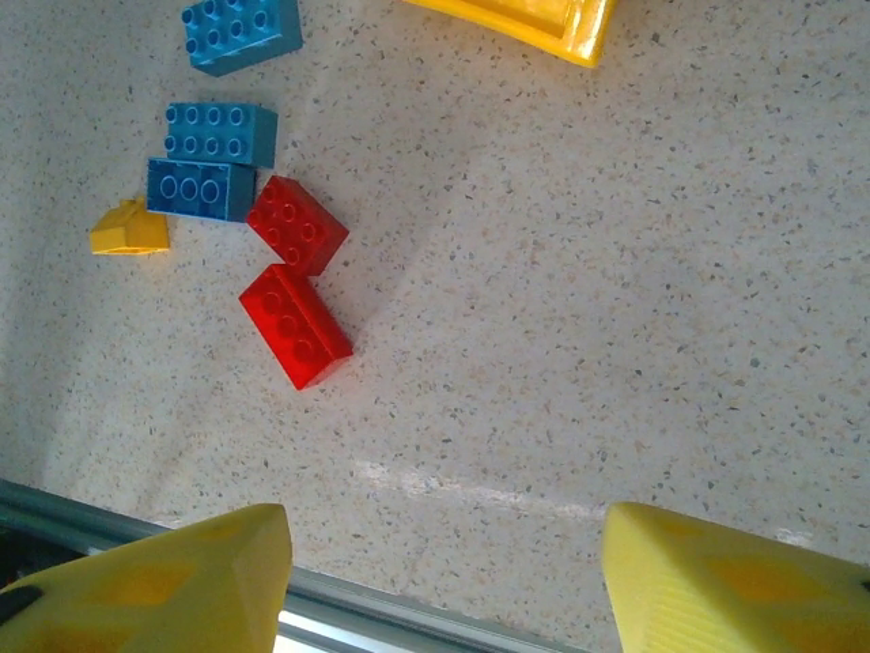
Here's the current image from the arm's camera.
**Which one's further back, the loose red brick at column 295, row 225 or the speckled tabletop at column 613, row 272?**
The loose red brick.

